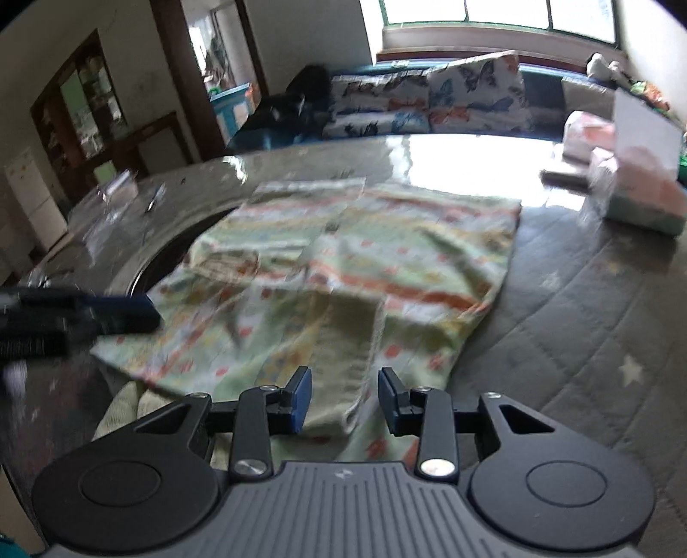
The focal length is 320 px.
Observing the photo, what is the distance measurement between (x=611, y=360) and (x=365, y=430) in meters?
0.164

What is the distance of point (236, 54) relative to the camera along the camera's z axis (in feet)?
9.887

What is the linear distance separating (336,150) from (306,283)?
349mm

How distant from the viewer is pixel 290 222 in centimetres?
33.9

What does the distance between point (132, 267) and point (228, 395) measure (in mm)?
302

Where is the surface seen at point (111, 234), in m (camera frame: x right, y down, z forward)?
(-0.441, -0.120, 0.478)

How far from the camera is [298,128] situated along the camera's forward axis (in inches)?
56.13

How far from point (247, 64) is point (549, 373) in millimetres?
4466

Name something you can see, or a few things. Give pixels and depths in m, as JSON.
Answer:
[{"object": "grey table", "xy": [601, 301], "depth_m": 0.181}]

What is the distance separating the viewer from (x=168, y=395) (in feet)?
0.594

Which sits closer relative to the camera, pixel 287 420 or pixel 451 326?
pixel 287 420

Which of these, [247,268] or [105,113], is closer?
[247,268]

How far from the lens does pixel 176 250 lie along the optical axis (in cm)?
36.6

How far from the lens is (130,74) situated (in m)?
1.793

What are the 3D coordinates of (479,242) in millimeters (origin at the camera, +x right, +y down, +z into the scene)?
(113, -47, 247)

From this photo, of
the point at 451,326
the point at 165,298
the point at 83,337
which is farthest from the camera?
the point at 165,298

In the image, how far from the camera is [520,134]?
51.27 inches

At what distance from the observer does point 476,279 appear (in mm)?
212
